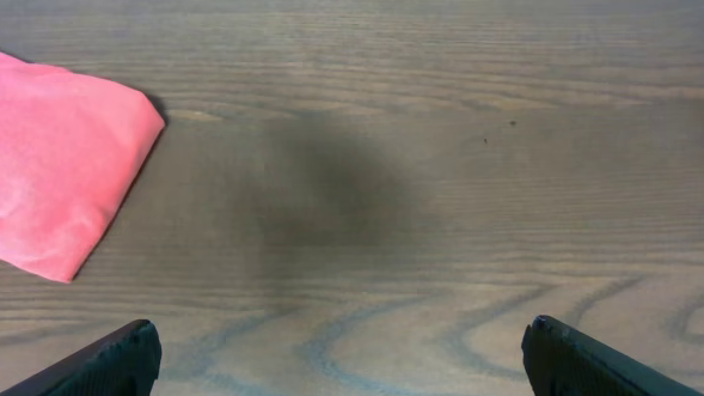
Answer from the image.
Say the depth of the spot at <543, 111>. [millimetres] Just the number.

403

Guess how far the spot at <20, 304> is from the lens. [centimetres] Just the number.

30

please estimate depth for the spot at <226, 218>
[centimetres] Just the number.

34

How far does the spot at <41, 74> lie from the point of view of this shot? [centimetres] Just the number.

32

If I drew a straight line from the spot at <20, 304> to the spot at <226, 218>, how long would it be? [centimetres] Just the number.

17

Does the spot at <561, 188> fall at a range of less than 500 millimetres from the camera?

Yes.

